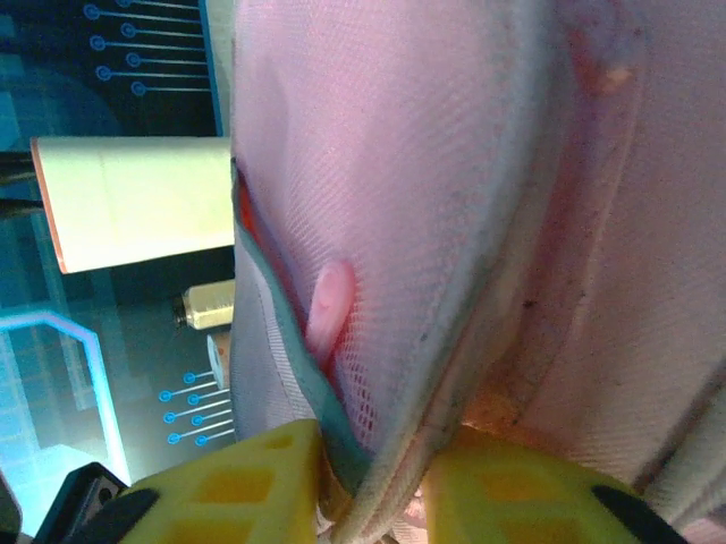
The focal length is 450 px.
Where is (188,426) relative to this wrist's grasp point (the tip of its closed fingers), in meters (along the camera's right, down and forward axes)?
(-0.282, 0.206, 0.613)

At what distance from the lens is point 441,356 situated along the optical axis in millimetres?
60

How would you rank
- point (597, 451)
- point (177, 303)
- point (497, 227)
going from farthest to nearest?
point (177, 303)
point (597, 451)
point (497, 227)

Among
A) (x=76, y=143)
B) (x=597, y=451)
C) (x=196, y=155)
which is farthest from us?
(x=196, y=155)

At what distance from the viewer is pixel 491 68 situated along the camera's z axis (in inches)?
2.44

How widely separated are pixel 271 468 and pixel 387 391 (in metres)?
0.022

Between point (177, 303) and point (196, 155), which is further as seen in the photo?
point (177, 303)

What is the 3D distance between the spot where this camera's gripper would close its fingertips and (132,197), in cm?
43.1

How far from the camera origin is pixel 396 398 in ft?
0.214

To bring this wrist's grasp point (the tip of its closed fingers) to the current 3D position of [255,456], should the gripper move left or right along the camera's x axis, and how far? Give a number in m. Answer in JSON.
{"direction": "left", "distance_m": 0.019}

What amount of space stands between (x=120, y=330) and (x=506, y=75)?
0.695m

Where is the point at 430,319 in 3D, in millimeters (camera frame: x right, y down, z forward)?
(9, 6, 62)

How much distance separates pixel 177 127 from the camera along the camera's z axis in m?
0.632

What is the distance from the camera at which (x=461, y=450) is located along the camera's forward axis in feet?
0.245

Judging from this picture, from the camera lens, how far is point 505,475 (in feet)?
0.222

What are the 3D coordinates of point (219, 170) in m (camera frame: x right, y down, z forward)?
(-0.156, -0.114, 0.476)

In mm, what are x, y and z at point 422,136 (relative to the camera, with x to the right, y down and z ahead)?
(9, -21, 66)

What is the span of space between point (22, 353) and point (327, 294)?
683mm

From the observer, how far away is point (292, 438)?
80 millimetres

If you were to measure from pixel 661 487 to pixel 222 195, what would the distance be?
1.565ft

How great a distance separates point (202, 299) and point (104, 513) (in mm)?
498

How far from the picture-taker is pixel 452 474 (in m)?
0.067

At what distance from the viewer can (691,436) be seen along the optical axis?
68mm

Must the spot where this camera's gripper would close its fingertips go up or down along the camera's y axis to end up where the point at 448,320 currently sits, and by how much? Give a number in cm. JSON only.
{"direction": "up", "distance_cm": 2.9}

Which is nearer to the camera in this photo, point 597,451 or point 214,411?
point 597,451

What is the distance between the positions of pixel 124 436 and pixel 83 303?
21.2cm

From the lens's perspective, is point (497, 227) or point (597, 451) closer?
point (497, 227)
